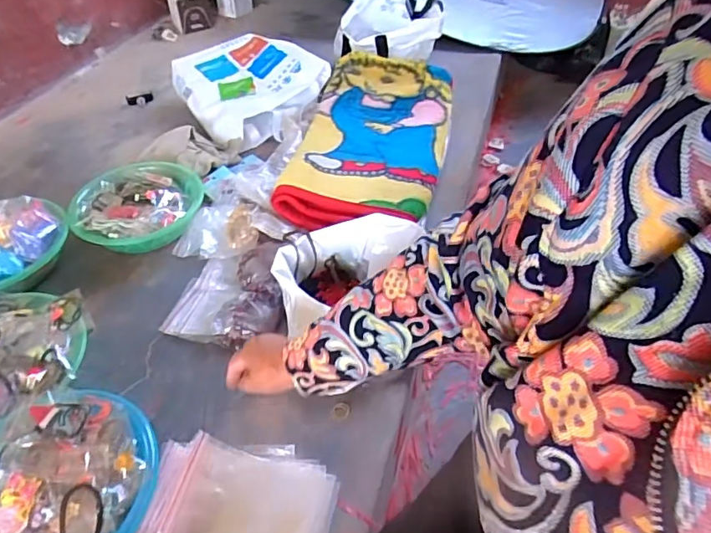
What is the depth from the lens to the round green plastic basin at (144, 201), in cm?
95.4
